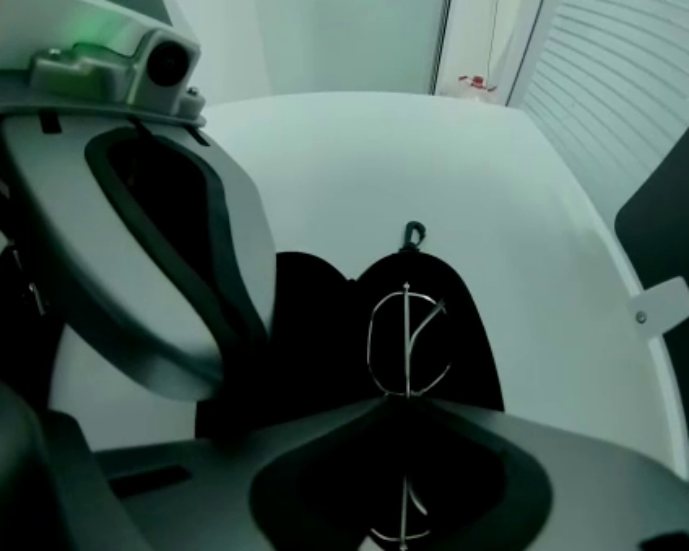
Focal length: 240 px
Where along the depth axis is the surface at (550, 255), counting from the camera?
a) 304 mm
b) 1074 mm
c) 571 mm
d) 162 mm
d
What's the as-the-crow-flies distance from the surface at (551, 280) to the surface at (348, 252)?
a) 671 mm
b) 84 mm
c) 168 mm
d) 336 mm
c
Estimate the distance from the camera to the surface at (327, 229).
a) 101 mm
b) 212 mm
b
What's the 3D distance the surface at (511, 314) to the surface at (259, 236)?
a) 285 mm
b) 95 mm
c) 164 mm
c
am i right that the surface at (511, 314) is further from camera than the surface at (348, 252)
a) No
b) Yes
a
